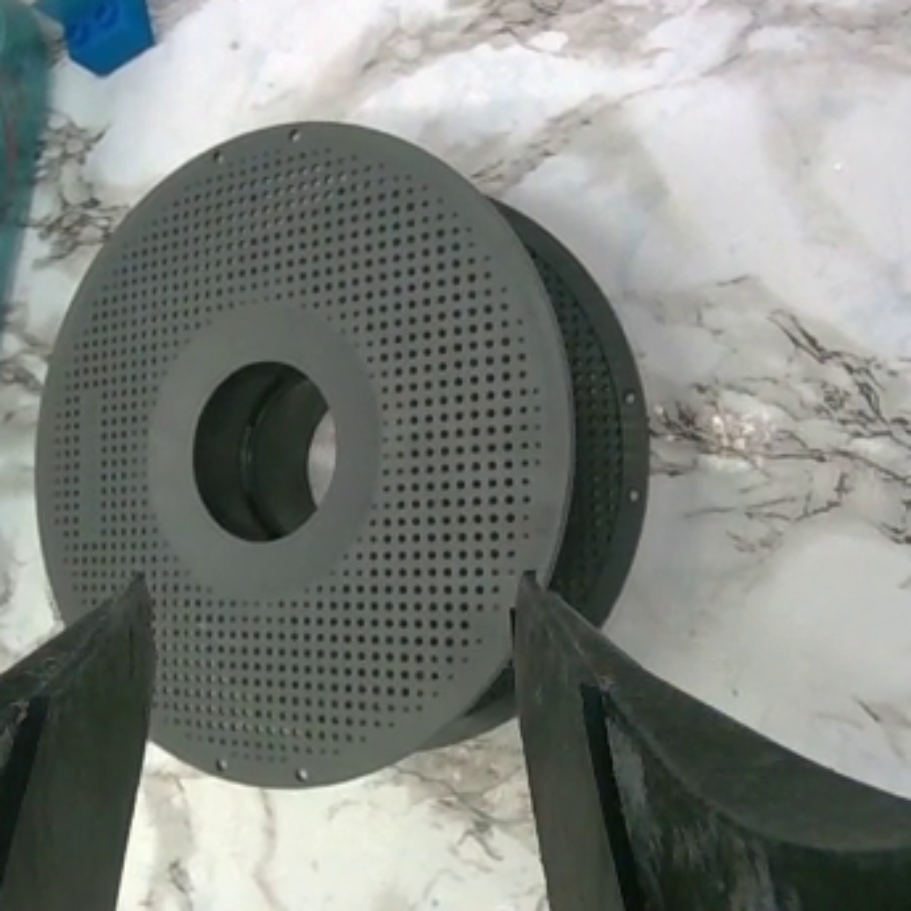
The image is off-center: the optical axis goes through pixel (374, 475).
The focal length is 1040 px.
Input: Estimate the dark grey perforated plastic spool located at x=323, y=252's position minus the fingertip point, component-wise along the camera axes x right, y down, z forward, in centimeters.
Output: [-0.9, -8.5, 15.6]
